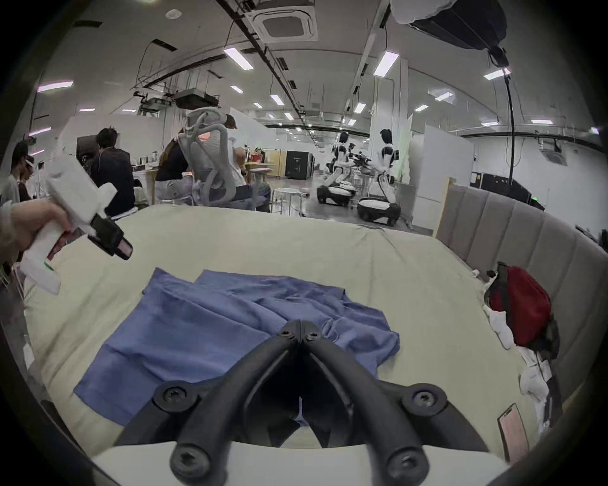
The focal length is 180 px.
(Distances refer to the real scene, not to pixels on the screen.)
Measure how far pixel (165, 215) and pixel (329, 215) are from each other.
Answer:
About 7.8 feet
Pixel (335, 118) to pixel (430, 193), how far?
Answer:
About 19.5 feet
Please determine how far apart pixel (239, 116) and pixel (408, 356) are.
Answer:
About 24.4 feet
